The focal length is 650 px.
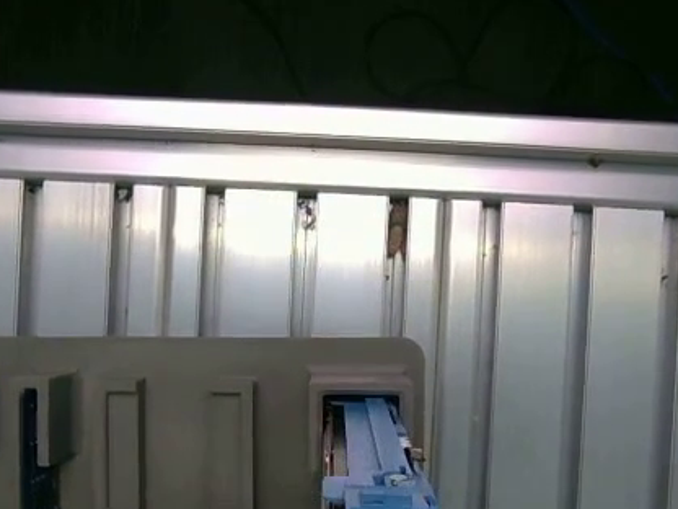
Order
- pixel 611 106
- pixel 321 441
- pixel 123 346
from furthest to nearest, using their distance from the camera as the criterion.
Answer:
pixel 611 106
pixel 123 346
pixel 321 441

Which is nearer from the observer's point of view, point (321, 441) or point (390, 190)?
point (321, 441)

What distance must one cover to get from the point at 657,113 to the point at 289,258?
3.477 ft

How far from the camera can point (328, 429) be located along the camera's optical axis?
22.9 cm

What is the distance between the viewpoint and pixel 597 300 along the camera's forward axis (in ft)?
0.921

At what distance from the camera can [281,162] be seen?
28.6cm

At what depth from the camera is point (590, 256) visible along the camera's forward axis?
0.929 ft

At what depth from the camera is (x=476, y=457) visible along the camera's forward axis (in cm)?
27.5

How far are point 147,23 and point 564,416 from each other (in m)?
1.084

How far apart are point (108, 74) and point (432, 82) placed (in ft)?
1.841

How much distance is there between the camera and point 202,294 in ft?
0.924

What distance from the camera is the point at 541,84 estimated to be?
44.93 inches

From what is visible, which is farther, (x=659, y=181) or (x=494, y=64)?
(x=494, y=64)

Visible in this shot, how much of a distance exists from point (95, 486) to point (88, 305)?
0.252ft

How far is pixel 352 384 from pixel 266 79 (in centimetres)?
98.4

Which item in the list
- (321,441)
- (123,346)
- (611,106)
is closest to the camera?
(321,441)

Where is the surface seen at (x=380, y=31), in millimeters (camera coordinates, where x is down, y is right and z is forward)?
(-380, 71, 1148)

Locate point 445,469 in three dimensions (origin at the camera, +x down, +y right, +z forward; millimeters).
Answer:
(93, 46, 273)

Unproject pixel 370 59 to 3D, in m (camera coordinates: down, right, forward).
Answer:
(-0.332, 0.055, 1.144)

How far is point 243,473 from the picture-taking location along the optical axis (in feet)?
0.837

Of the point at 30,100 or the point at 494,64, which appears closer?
the point at 30,100

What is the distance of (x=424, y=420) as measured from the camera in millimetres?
274

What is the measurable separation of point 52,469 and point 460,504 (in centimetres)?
17.3
